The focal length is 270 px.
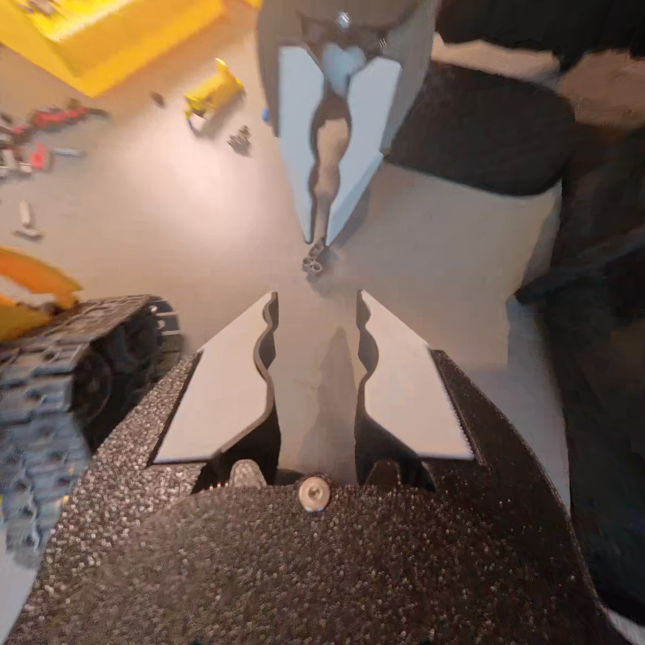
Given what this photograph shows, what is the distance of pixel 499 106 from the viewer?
233 mm

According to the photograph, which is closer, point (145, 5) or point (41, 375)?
point (41, 375)

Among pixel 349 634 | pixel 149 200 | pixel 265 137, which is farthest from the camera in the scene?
pixel 265 137

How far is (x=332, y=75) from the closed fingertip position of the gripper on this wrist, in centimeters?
13.9

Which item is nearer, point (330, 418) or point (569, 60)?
point (330, 418)

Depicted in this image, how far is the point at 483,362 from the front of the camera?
0.181 m

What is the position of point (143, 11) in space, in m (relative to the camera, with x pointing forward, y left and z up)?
(0.245, 0.162, 0.282)

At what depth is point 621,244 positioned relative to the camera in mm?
140

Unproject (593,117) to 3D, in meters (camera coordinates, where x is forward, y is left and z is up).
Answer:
(0.254, -0.254, 0.192)

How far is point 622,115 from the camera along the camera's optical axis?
26.0cm

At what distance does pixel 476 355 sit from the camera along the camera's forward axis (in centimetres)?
18.3

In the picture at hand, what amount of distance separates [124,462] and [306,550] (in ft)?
0.149

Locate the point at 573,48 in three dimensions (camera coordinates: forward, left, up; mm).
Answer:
(218, -202, 220)

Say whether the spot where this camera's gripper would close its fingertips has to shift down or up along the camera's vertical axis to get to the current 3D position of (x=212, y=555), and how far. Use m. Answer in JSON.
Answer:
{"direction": "down", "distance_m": 0.052}

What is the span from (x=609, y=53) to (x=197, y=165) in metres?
0.450

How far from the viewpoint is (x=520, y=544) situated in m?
0.049

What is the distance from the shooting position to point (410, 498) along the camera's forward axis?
5.2 centimetres

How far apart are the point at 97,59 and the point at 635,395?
0.454 m

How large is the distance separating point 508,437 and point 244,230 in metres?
0.211

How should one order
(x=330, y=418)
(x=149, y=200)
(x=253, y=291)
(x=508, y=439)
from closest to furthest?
(x=508, y=439), (x=330, y=418), (x=253, y=291), (x=149, y=200)

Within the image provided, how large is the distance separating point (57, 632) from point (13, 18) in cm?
40.5

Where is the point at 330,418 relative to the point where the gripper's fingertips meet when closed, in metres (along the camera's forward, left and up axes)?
(0.017, -0.005, -0.074)

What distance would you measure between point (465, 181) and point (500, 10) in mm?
124

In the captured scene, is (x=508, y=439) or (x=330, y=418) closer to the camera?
(x=508, y=439)

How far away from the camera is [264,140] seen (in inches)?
9.81

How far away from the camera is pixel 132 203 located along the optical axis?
8.85 inches

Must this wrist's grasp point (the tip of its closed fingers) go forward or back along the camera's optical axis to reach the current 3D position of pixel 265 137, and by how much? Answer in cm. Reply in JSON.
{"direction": "forward", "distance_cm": 9.7}
